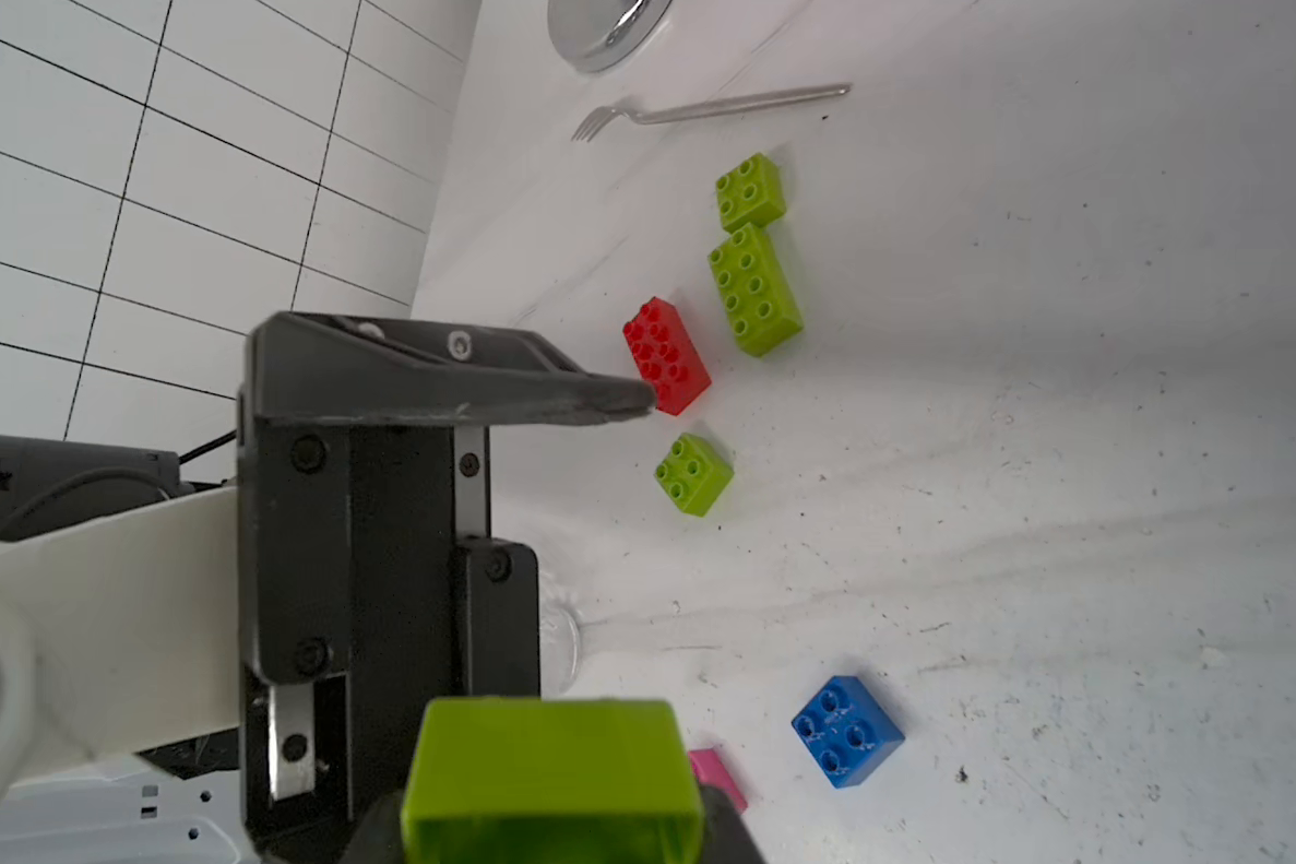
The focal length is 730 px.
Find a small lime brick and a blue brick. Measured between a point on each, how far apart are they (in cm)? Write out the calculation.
Small lime brick: pixel (697, 472), depth ~ 40.7 cm
Blue brick: pixel (849, 735), depth ~ 31.7 cm
Offset in the image plane ~ 11.1 cm
Depth offset = 40.7 - 31.7 = 9.0 cm
Distance = sqrt(offset in the image plane**2 + depth offset**2) = sqrt(11.1**2 + 9.0**2) = 14.3 cm
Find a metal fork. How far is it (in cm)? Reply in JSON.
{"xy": [602, 117], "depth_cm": 57.5}
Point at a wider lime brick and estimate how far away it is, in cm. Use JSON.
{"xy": [550, 804], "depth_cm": 7.5}
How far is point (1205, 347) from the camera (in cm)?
26.7
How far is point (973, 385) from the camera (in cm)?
32.5
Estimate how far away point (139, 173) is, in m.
0.644
